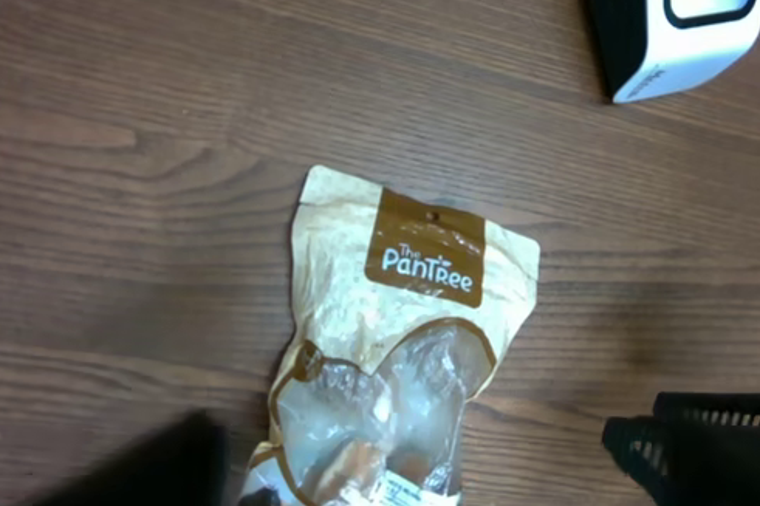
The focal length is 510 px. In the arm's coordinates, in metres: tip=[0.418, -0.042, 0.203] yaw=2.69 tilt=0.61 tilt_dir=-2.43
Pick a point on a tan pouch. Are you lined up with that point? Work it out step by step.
Tan pouch: at (414, 280)
Where the gripper would land, going straight down: (338, 353)
Gap right in the image: about 0.040 m
Gap up in the image: about 0.039 m
Image right, in the arm's axes = (cos(yaw), sin(yaw)) = (cos(2.69), sin(2.69)) = (-0.900, 0.436)
Image up, in the arm's axes = (-sin(yaw), cos(yaw)) = (-0.436, -0.900)
Move = gap right * image right + gap up * image up = 0.040 * (-0.900, 0.436) + 0.039 * (-0.436, -0.900) = (-0.053, -0.018) m
Goal = tip + move = (0.418, -0.042) + (-0.053, -0.018) = (0.365, -0.060) m
Distance to move = sqrt((-0.053)^2 + (-0.018)^2) = 0.056 m
Lined up (within 0.02 m)? 0.056 >= 0.02, so no
